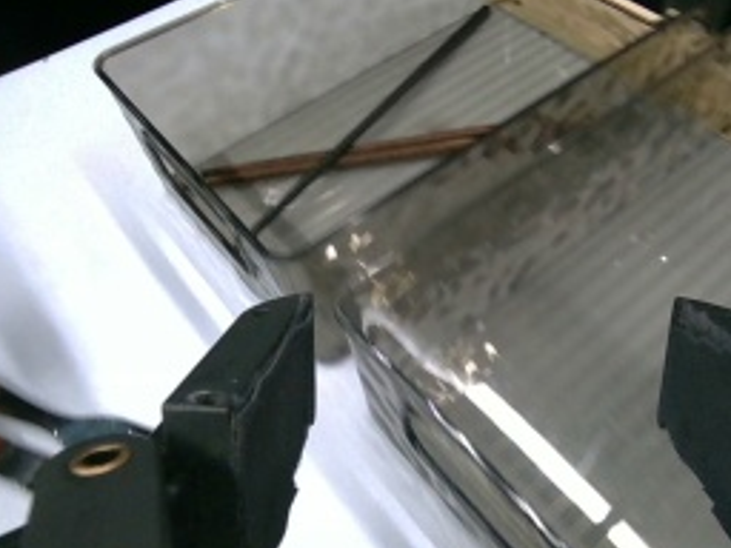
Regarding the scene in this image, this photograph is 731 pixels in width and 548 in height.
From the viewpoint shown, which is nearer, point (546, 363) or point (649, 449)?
point (649, 449)

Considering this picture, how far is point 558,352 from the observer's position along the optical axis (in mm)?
254

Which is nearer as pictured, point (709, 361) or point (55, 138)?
point (709, 361)

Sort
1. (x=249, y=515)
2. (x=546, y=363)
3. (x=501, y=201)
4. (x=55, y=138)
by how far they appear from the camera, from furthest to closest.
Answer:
(x=55, y=138), (x=546, y=363), (x=501, y=201), (x=249, y=515)

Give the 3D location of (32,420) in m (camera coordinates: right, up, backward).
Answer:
(-0.134, -0.060, -0.265)

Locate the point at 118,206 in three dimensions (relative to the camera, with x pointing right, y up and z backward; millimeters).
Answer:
(-128, 35, -339)

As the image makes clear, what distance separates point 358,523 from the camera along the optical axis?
22.6cm

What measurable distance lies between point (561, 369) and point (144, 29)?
0.36 m

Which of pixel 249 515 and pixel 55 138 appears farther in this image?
pixel 55 138

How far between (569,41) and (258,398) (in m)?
0.37

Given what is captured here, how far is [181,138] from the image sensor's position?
1.103 ft

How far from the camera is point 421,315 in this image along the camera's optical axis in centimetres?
23.8

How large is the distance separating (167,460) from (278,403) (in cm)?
1.6

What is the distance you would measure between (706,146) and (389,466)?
0.767 ft

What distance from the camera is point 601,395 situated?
24.0cm

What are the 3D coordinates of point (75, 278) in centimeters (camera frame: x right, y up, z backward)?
(-13.8, -0.2, -31.4)

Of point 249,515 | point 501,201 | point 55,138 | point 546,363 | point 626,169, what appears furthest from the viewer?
point 55,138

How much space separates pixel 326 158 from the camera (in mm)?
333

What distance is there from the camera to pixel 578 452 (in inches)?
8.99

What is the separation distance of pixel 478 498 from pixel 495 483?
0.04m

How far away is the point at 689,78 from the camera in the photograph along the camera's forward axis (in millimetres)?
250

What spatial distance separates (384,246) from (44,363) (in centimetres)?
16.9

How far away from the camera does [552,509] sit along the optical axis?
0.22m
